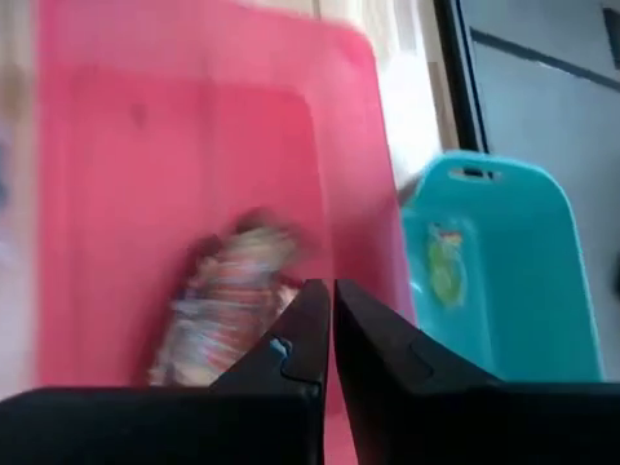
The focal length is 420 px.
Q: Can you estimate how far point (83, 359) is from point (323, 96)? Answer in inches. A rough figure will do.
A: approx. 9 inches
Q: Can you estimate how far point (428, 180) is from point (563, 144)? Answer in inches. A rough figure will do.
A: approx. 84 inches
Q: Can you estimate how far point (308, 163) is from point (433, 306)? Answer in inches. A rough figure will do.
A: approx. 6 inches
Q: Is point (585, 388) at less than 3.2 inches from the camera?
A: yep
Q: What distance separates point (428, 180) from the camera? Answer in inches. A rough figure will do.
A: approx. 11 inches
